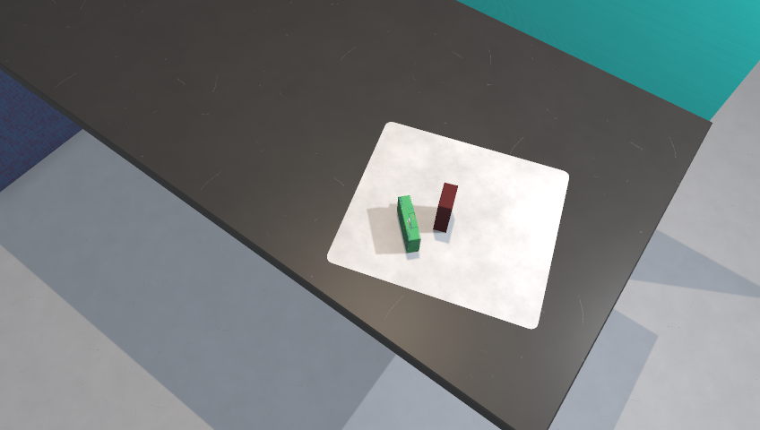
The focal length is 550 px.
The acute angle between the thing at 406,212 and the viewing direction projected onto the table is 12°.
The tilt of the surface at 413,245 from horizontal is 90°.
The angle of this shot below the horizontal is 60°.
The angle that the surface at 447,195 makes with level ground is 0°.
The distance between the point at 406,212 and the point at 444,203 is 2.1 in.
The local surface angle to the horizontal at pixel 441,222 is 90°.
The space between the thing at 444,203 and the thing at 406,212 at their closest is 1.0 in.
